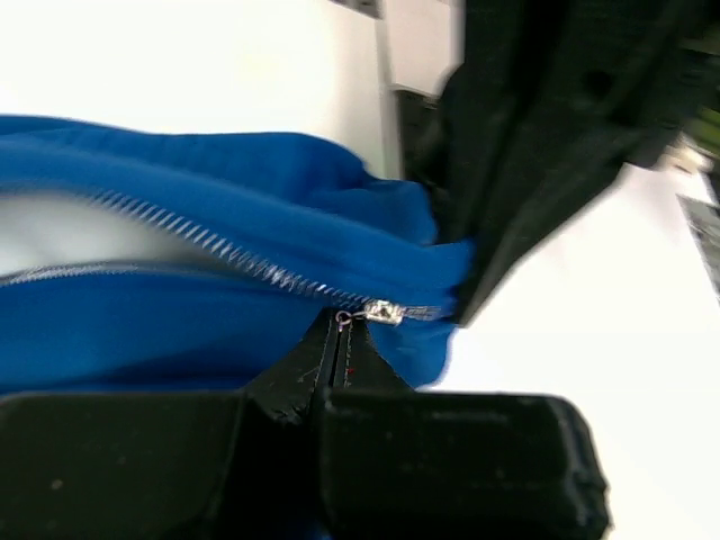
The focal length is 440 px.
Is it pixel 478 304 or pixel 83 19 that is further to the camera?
pixel 83 19

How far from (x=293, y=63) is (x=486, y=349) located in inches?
13.50

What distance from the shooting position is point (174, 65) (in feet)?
1.28

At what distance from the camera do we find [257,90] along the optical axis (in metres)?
0.42

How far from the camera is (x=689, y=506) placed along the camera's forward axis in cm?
42.9

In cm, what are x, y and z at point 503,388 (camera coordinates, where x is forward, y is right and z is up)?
(39.1, 12.7, -10.2)

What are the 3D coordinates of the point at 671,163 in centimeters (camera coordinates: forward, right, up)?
(69.0, 49.1, 17.5)

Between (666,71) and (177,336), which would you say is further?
(177,336)

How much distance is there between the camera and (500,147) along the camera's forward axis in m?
0.12

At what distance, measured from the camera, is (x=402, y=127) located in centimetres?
46.5

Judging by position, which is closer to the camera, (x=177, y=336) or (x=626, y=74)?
(x=626, y=74)

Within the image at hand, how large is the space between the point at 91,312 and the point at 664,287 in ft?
2.05

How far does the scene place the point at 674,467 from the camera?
441 mm

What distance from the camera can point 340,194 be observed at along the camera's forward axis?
37.8 cm

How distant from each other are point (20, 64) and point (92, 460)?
420 mm

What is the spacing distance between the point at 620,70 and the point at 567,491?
0.10 m

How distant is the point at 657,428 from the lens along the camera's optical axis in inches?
17.86
